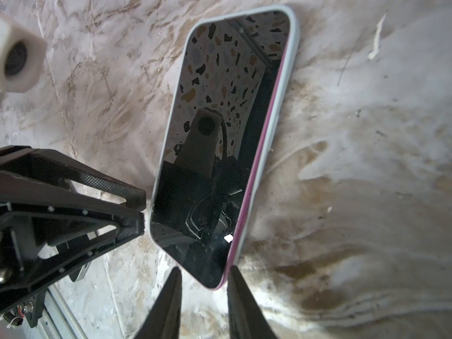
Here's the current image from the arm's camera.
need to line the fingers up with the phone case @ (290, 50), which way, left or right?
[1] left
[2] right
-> 2
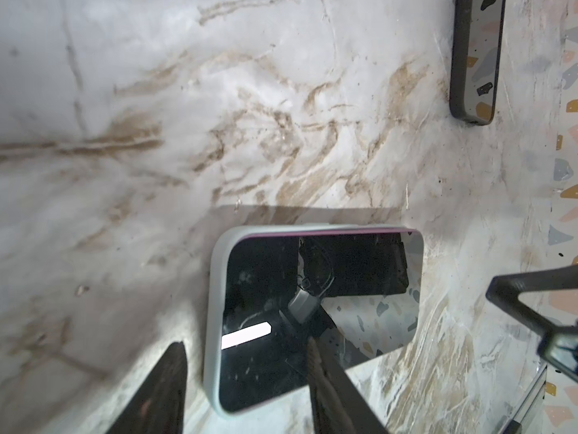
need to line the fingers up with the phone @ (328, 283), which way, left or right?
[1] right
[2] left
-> 1
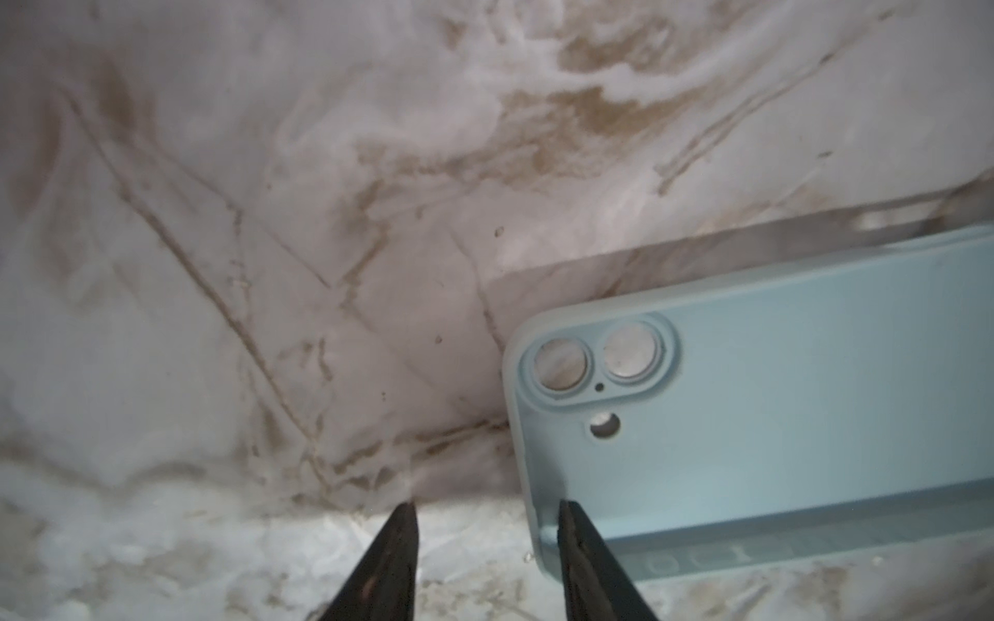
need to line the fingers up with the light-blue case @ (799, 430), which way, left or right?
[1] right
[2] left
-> 1
